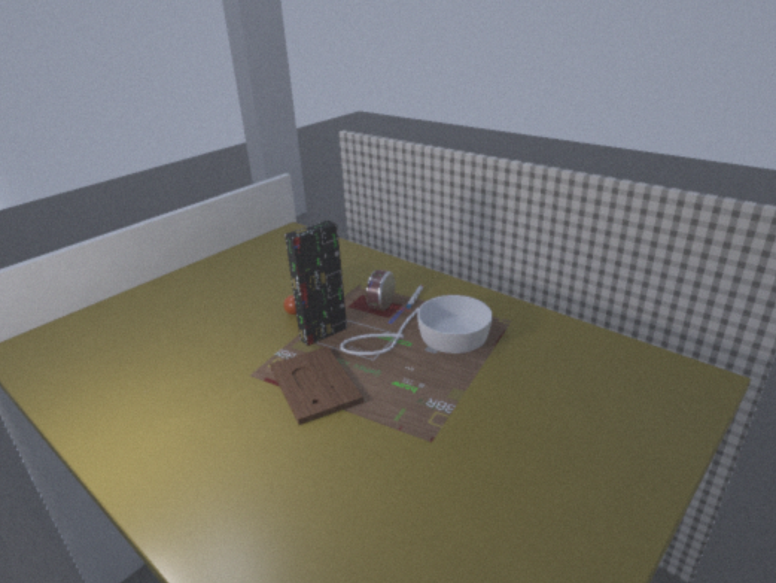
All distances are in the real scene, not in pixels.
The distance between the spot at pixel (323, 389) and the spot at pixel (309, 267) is 22.7 cm.
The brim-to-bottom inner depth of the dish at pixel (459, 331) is 4.4 cm.
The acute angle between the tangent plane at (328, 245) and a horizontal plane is 90 deg.
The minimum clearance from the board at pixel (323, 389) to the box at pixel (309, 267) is 3.6 cm.
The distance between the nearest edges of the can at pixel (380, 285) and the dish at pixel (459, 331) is 8.9 cm.
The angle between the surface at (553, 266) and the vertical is 0 deg.
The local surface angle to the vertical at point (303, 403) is 90 deg.
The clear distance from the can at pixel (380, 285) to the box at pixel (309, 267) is 6.2 cm.
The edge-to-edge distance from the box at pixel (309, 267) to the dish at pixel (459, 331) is 14.6 cm.
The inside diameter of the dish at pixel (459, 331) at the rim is 13.8 cm.
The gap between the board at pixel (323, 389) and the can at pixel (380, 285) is 14.7 cm.
